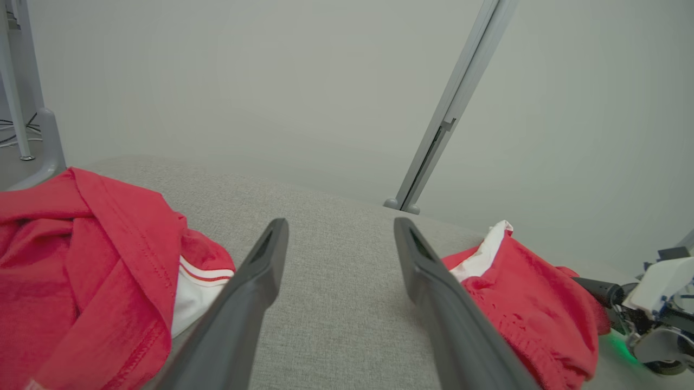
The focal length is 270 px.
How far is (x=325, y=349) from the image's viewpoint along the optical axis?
0.20m

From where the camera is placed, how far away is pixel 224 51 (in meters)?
0.59

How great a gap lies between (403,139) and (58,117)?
2.999 ft

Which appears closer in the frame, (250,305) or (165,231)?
(250,305)

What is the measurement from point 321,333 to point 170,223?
139 millimetres

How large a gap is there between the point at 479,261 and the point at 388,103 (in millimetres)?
477

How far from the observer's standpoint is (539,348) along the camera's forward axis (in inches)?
7.00

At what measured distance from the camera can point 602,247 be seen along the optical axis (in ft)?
2.88

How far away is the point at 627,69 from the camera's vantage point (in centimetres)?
60.6

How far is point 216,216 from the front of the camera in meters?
0.29

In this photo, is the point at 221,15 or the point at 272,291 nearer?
the point at 272,291

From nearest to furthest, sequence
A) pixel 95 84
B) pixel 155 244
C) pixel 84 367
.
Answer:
pixel 84 367 < pixel 155 244 < pixel 95 84

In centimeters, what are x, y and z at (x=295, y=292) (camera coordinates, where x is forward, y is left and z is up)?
(23.1, 4.5, -7.3)

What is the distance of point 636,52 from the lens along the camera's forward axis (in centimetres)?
58.6

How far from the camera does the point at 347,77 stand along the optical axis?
2.050 feet

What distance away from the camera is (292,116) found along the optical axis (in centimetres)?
66.9

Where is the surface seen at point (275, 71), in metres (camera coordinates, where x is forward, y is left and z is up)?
(0.616, 0.166, 0.320)

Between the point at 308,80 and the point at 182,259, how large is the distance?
55.4 centimetres

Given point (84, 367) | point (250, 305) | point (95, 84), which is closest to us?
point (250, 305)

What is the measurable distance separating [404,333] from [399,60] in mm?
595

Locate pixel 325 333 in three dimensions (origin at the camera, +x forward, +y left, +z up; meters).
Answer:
(0.206, 0.017, -0.098)

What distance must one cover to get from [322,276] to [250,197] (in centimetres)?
16.0

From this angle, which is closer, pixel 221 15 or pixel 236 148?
pixel 221 15
